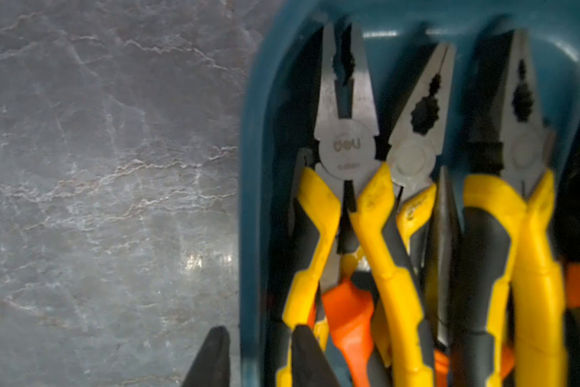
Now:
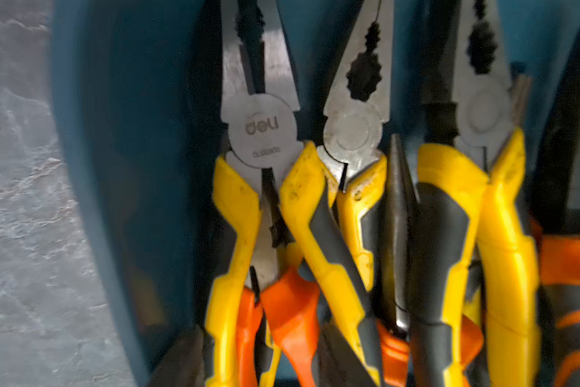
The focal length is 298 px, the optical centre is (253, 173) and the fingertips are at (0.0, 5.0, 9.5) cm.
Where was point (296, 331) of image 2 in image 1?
[355, 331]
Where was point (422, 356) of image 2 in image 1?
[464, 366]
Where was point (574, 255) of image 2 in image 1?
out of view
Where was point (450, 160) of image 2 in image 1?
[497, 188]
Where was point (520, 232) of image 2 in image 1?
[550, 257]
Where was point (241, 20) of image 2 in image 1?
[337, 60]
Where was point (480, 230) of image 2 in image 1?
[518, 252]
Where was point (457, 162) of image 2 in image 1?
[502, 190]
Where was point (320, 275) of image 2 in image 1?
[386, 277]
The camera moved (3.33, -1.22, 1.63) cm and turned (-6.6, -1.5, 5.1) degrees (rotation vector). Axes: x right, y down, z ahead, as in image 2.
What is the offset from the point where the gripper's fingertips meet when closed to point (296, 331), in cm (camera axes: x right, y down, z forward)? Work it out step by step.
Match in image 1: (355, 331)
Lens distortion: small
Corrected for the turn = (355, 331) rotated by (6.6, 1.5, -5.1) degrees = (370, 281)
Parallax in x = 370 - 296 = 74 px
Pixels from centre = 370 - 253 = 117 px
Depth = (focal length * move right - pixels from centre * move ahead) / parallax = (298 * 3.33 - 117 * 1.63) / 74 = (992.34 - 190.71) / 74 = 801.63 / 74 = 10.8 cm
Right of the camera: about 1.6 cm
Down from the camera: about 5.3 cm
Offset = (right, down, depth) - fingertips = (1.6, 5.3, 10.8) - (0.0, 5.0, 9.5) = (1.6, 0.3, 1.3) cm
Between the fingers? maybe
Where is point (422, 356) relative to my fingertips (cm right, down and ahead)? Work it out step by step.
Match in image 1: (464, 366)
Lens distortion: small
Corrected for the turn = (464, 366) rotated by (6.6, 1.5, -5.1) degrees = (477, 305)
Parallax in x = 477 - 422 = 55 px
Pixels from centre = 477 - 253 = 224 px
Depth = (focal length * move right - pixels from centre * move ahead) / parallax = (298 * 3.33 - 224 * 1.63) / 55 = (992.34 - 365.12) / 55 = 627.22 / 55 = 11.4 cm
Right of the camera: about 6.5 cm
Down from the camera: about 6.5 cm
Offset = (right, down, depth) - fingertips = (6.5, 6.5, 11.4) - (0.0, 5.0, 9.5) = (6.5, 1.5, 1.9) cm
Between the fingers? no
